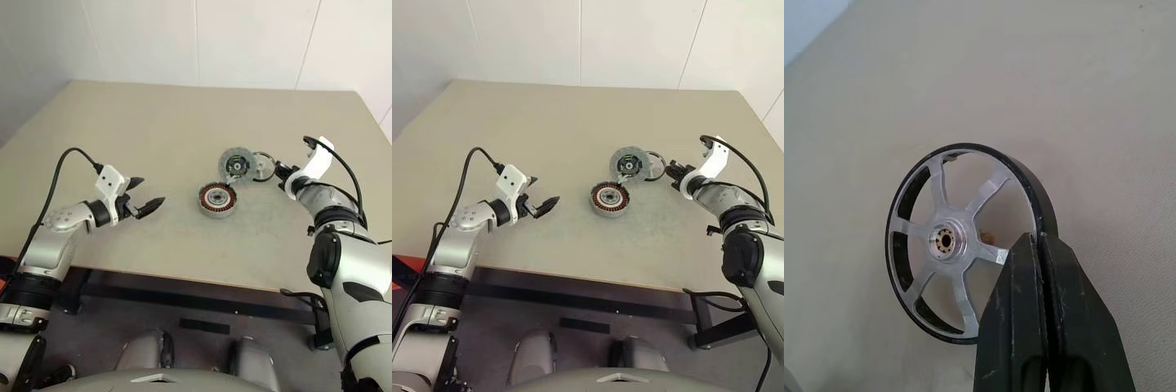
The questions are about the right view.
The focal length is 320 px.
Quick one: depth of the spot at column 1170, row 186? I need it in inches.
roughly 5 in
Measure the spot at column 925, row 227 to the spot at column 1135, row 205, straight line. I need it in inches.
roughly 3 in
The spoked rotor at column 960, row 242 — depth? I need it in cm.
roughly 11 cm
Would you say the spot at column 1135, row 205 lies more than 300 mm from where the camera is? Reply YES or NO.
NO
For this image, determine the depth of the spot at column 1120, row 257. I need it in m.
roughly 0.12 m
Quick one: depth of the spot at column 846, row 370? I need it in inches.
roughly 7 in
